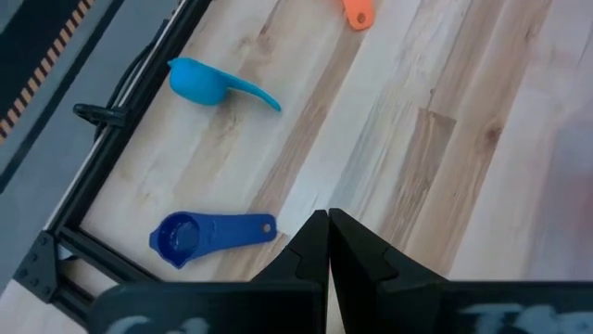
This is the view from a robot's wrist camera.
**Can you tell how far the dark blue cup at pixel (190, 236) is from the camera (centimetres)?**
32.9 centimetres.

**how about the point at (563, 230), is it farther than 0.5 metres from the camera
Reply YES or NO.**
NO.

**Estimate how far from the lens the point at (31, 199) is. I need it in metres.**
1.462 metres, roughly.

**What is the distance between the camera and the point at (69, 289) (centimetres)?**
Somewhere near 33.8 centimetres.

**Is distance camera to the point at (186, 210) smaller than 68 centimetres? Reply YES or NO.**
YES.

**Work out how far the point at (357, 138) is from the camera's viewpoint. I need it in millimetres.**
Somewhere near 332 millimetres.

